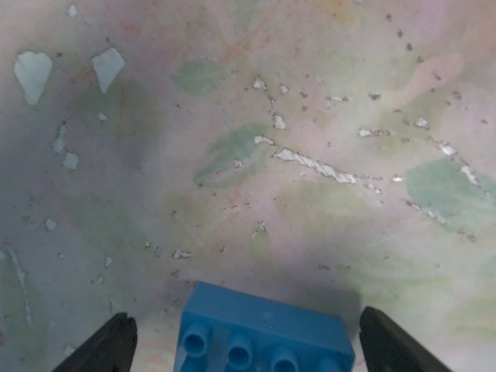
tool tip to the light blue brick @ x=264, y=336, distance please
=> 12 mm
